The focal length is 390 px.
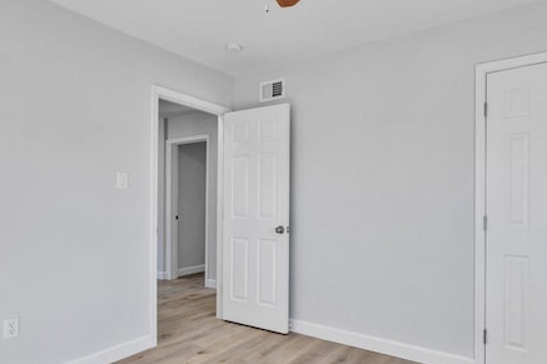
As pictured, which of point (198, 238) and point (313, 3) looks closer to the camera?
point (313, 3)

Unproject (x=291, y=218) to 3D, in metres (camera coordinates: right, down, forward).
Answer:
(0.17, 0.34, 3.63)

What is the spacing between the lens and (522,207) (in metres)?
2.42

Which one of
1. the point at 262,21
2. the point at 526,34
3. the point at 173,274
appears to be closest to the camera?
the point at 526,34

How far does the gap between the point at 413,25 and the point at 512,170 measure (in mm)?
1266

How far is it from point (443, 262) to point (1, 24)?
10.6 feet

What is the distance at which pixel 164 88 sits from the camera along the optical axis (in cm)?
346

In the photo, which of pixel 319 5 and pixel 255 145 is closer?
pixel 319 5

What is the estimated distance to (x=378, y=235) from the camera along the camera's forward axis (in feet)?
10.1

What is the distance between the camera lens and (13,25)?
259cm

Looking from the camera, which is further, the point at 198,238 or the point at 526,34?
the point at 198,238

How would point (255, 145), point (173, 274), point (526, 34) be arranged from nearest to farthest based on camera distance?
point (526, 34) → point (255, 145) → point (173, 274)

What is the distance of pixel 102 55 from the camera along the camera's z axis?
3044 mm

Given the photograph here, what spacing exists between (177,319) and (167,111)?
300 cm

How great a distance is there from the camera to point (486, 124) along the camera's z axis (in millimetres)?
2583

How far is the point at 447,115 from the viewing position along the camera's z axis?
2767 millimetres

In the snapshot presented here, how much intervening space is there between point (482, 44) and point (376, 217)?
1456mm

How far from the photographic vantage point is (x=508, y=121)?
98.0 inches

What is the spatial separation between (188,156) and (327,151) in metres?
3.69

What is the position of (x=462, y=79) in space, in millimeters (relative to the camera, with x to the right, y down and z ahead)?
(1349, -731, 2723)

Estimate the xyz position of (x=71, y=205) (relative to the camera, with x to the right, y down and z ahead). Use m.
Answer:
(-1.37, 0.17, 2.81)

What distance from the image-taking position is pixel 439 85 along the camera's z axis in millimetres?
2818

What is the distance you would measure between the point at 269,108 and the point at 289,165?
565 mm
